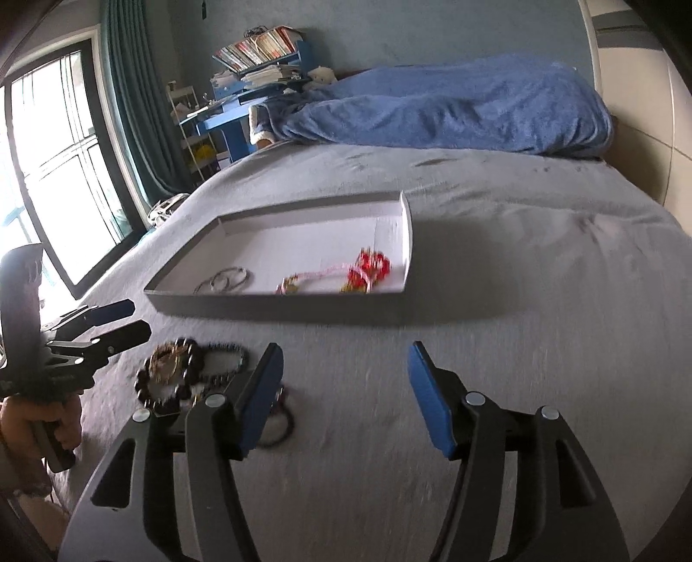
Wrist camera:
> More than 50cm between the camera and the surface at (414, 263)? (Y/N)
N
